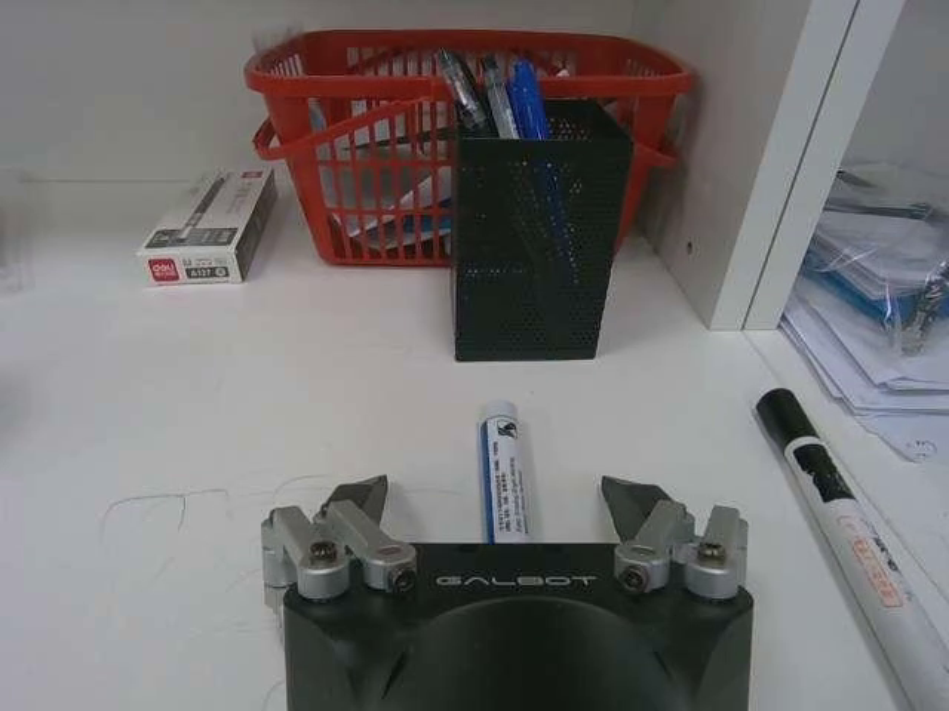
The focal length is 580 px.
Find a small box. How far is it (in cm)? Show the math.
Location: (208, 225)
Edge pixels: (155, 227), (264, 224)
Apparent size = √((264 − 155)² + (227 − 224)²) = 109 px
Actual size ≈ 6.7 cm
Distance from the camera = focal length × actual size / apparent size = 580 × 6.7 / 109 = 35.7 cm
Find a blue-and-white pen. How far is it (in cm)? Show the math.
Location: (504, 473)
Edge pixels: (482, 474), (522, 472)
Apparent size = √((522 − 482)² + (474 − 472)²) = 40 px
Actual size ≈ 1.5 cm
Distance from the camera = focal length × actual size / apparent size = 580 × 1.5 / 40 = 21.8 cm
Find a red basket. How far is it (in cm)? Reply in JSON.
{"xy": [358, 105], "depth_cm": 29.8}
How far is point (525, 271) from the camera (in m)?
0.264
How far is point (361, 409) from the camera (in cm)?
26.2
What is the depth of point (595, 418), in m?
0.261
